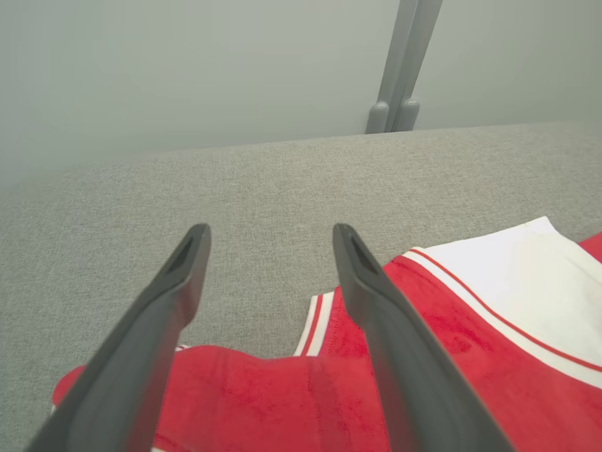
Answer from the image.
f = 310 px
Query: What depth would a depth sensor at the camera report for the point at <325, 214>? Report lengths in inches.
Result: About 11.4 inches.
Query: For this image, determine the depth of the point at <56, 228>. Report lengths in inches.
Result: About 10.7 inches.
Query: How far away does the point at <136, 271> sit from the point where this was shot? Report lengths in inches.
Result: About 9.6 inches.
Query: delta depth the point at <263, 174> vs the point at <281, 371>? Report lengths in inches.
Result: About 6.3 inches.
